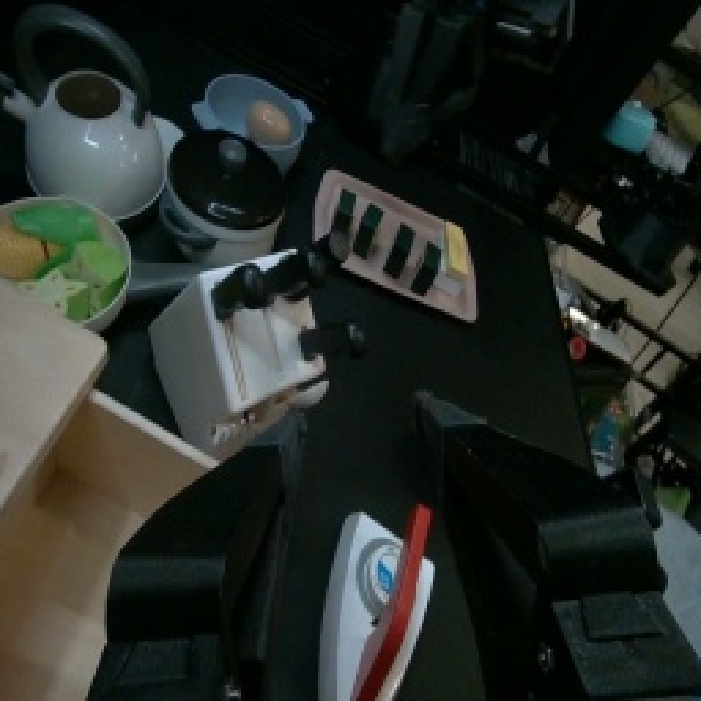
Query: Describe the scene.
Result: Two black gripper fingers reach over a dark tabletop, with a toy iron between them. Beyond them are a knife block, a tray of sushi-like pieces, a lidded pot, a kettle and bowls of toy food. A pale wooden box or drawer is at the left, and a cluttered area is visible at the right.
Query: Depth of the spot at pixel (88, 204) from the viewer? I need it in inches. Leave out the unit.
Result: 12.0
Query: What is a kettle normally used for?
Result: It is used for boiling water.
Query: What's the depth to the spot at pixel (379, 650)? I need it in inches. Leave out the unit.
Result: 8.4
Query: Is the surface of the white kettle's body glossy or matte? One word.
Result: Glossy
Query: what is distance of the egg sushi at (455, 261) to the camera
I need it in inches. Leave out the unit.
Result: 16.8
